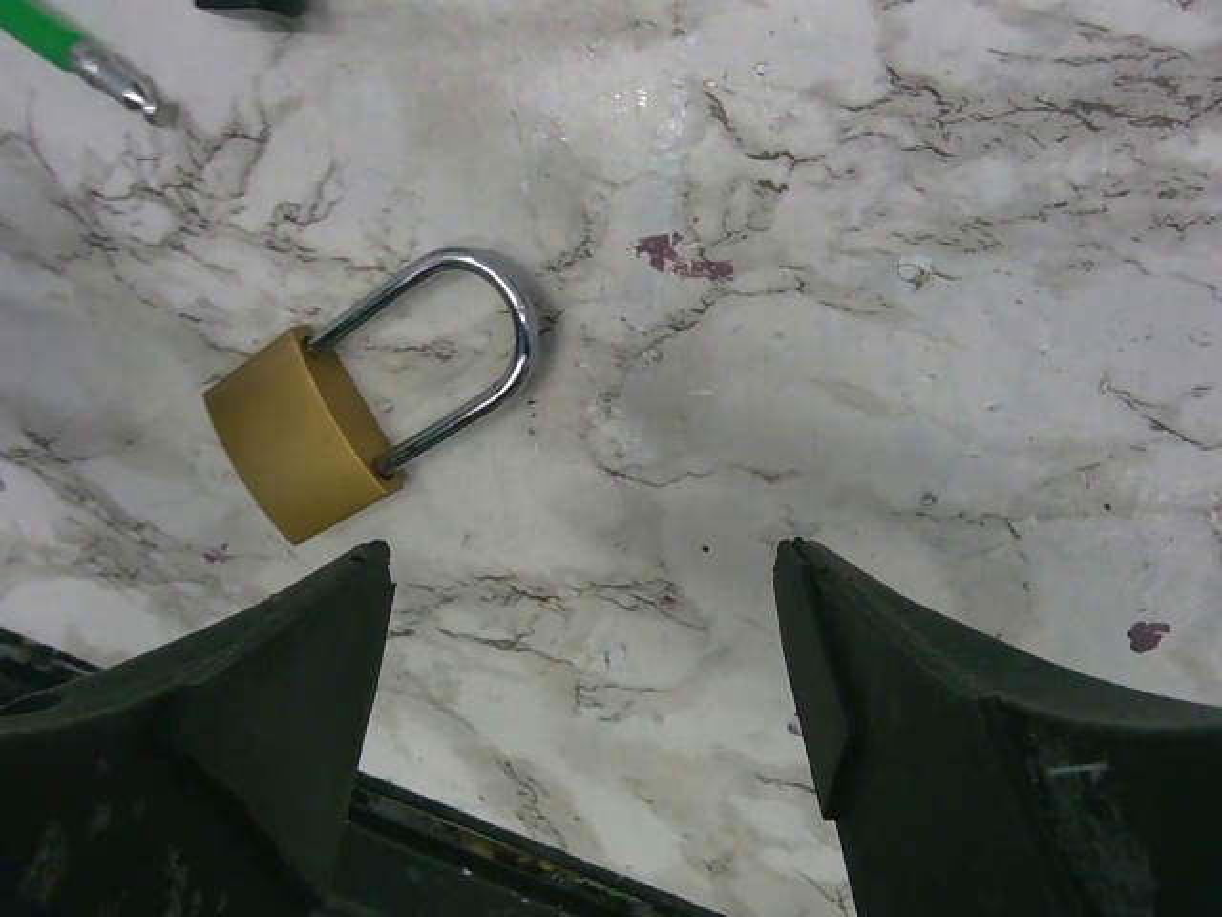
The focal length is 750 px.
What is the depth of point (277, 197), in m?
0.219
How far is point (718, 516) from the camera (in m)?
0.206
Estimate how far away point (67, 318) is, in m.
0.261
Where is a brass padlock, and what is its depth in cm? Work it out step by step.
Position in the image: (308, 447)
Edge pixels: (345, 314), (423, 452)
Span in the image = √((423 − 345)² + (452 − 314)²) = 159 px
Physical span ≈ 4.5 cm
Depth = focal length × physical span / span in the image = 750 × 4.5 / 159 = 21.2 cm
